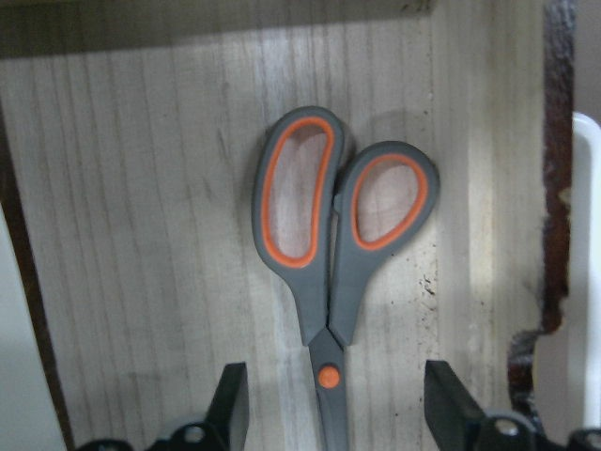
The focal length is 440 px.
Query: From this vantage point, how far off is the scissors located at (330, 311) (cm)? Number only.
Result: 19.9
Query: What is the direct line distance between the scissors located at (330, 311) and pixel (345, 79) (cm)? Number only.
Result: 10.2
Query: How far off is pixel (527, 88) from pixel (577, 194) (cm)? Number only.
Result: 5.4
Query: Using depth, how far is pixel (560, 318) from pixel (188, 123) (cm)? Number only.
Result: 15.8
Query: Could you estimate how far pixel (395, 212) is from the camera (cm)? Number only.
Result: 19.8
